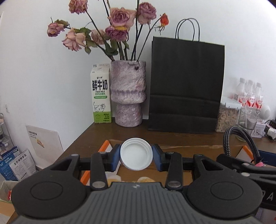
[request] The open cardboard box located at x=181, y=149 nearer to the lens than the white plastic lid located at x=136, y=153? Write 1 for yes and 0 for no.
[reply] 0
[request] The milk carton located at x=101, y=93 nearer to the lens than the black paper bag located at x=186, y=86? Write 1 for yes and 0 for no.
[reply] 0
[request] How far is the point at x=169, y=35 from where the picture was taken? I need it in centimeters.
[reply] ~43.0 centimeters
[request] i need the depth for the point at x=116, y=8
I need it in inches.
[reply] ~10.2 inches
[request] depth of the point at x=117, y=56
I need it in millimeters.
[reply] ~421 millimeters
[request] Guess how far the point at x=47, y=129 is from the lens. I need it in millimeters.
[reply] ~736 millimeters
